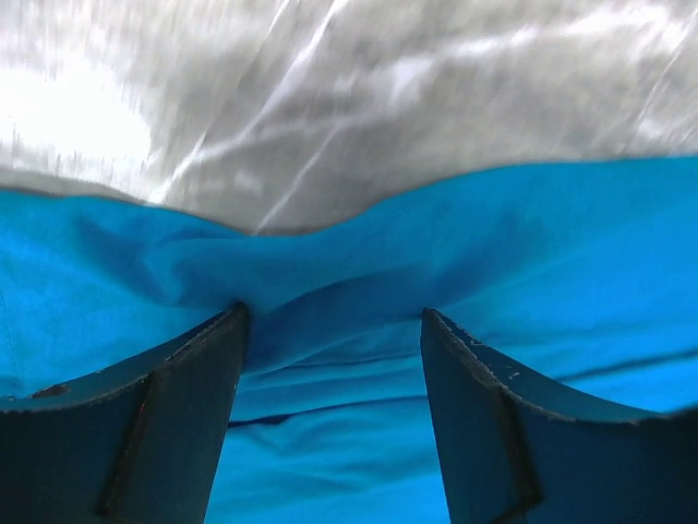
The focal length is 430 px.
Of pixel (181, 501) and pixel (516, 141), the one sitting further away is pixel (516, 141).
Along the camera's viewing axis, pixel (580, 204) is 15.4 cm out.
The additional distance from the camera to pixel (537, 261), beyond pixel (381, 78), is 3.6 cm.
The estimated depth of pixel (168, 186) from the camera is 12.7 cm.
